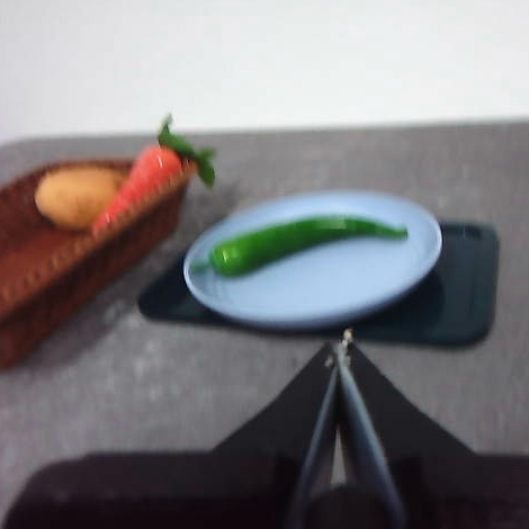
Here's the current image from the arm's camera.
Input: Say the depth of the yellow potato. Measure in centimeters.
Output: 47.7
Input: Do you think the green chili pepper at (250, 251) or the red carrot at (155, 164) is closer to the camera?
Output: green chili pepper
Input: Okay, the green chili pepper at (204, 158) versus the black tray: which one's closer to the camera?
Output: black tray
